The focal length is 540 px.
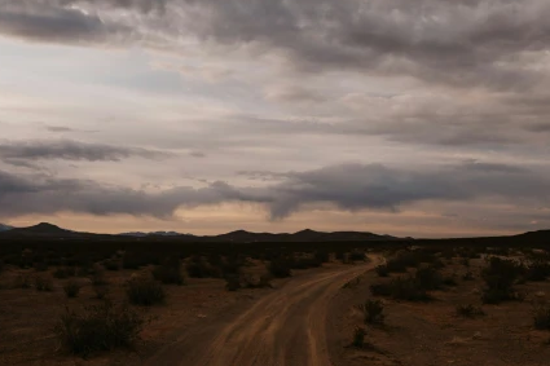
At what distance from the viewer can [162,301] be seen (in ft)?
71.7

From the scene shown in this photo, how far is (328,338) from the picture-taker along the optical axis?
49.4 ft

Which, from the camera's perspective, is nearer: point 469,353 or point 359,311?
point 469,353

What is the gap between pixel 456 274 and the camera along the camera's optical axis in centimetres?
3435

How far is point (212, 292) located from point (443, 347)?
1406cm

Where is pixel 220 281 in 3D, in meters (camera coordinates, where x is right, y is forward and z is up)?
(-3.27, 33.00, -5.97)

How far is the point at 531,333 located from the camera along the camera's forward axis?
15.6 meters

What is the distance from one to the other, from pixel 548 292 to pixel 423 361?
1355cm

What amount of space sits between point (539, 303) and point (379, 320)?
7.28 m

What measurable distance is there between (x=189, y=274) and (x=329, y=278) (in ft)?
30.0

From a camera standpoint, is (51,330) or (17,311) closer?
(51,330)

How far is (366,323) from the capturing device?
1731 centimetres

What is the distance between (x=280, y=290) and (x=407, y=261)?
596 inches

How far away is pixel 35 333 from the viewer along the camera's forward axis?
50.2 ft

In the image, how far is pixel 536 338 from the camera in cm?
1490

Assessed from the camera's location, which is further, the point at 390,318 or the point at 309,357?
the point at 390,318

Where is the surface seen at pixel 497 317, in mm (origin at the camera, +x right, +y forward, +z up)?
(7623, 18667, -4622)

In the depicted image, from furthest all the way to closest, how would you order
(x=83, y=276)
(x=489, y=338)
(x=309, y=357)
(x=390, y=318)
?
(x=83, y=276), (x=390, y=318), (x=489, y=338), (x=309, y=357)

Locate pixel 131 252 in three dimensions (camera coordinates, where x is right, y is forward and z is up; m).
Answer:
(-14.11, 53.68, -6.92)

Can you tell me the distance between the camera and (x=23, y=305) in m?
20.7

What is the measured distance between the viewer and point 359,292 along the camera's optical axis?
26768mm

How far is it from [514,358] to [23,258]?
4271 centimetres

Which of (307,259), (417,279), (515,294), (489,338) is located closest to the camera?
(489,338)
